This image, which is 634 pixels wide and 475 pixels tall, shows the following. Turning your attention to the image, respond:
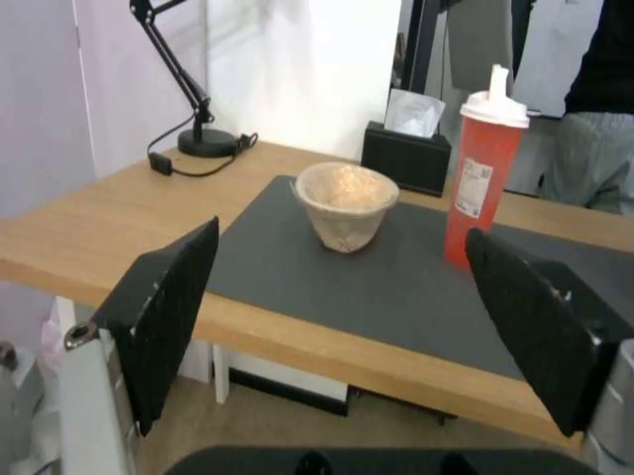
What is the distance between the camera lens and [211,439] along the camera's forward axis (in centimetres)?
113.8

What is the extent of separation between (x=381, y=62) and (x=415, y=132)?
7.48 inches

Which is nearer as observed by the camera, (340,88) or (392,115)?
(392,115)

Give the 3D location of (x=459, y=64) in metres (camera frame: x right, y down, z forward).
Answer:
(0.923, -0.849, 2.058)

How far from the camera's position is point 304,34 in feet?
2.86

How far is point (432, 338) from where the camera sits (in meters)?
0.35

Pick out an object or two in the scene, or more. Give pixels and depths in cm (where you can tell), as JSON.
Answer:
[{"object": "bowl", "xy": [347, 202]}, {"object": "cup", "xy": [480, 173], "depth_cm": 43.6}]

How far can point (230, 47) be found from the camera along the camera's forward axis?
0.92m

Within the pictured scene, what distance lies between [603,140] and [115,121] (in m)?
1.55

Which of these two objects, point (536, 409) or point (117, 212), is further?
point (117, 212)

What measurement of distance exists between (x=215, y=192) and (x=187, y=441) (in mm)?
833

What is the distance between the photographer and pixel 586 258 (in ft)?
1.86

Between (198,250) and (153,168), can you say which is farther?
(153,168)

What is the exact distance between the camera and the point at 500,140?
1.360 feet

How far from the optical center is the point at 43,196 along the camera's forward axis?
88.8 centimetres

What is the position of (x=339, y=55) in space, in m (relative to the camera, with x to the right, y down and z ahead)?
(0.062, -0.376, 0.869)

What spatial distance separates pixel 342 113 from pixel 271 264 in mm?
577

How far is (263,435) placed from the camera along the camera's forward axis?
1.17 meters
